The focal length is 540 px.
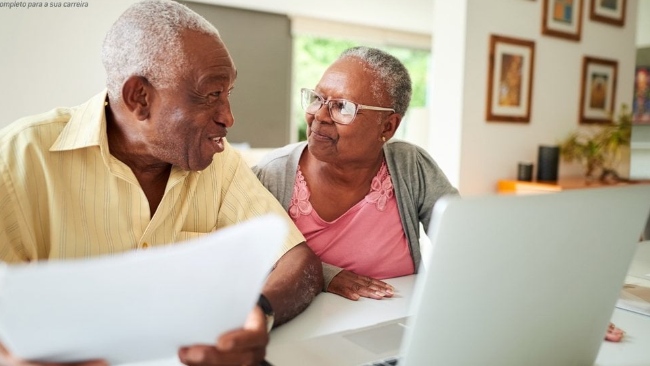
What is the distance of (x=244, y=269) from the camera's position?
1.83ft

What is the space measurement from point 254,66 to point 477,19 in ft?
14.4

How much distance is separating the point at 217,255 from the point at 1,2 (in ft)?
6.72

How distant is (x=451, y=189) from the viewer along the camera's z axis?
1.59 meters

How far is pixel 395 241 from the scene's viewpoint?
1.55m

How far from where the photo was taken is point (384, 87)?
1.56 metres

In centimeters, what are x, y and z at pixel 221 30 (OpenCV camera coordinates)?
(-133, -195, 683)

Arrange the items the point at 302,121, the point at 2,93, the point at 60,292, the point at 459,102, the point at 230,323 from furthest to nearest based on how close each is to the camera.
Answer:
1. the point at 302,121
2. the point at 459,102
3. the point at 2,93
4. the point at 230,323
5. the point at 60,292

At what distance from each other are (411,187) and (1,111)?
163 cm

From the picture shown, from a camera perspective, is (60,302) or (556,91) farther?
(556,91)

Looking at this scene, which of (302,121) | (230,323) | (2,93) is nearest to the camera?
(230,323)

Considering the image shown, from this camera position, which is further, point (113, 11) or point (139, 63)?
point (113, 11)

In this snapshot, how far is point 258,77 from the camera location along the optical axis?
7.27 metres

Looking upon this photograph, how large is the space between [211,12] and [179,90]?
20.1 feet

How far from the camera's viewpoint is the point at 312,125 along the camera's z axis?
1529mm

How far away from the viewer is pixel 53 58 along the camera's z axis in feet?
7.14

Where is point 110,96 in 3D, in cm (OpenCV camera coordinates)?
(-43, -18, 108)

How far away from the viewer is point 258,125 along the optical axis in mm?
7156

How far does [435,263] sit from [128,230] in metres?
0.76

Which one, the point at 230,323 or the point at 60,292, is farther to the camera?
the point at 230,323

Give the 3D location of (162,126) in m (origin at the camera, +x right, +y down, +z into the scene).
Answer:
(-0.32, -0.11, 1.06)

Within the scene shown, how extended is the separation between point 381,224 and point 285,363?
2.76 ft

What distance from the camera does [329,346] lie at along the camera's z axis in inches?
32.6
